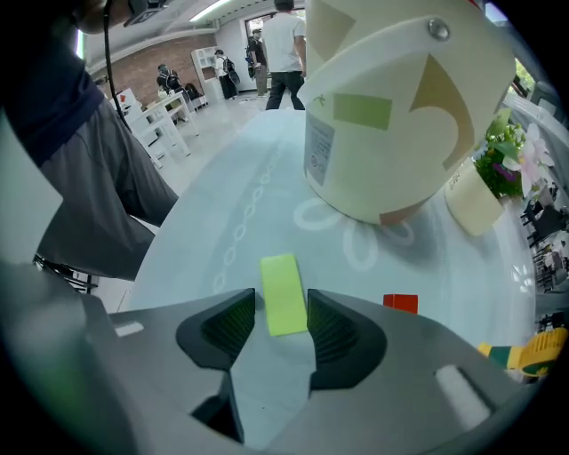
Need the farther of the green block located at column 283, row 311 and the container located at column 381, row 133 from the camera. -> the green block
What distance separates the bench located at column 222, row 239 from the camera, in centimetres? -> 13 cm
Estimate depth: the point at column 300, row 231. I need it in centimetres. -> 13 cm
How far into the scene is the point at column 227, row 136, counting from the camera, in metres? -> 1.55 m
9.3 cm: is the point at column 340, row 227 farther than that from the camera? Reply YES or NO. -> YES
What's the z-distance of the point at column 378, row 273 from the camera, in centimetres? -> 11 cm
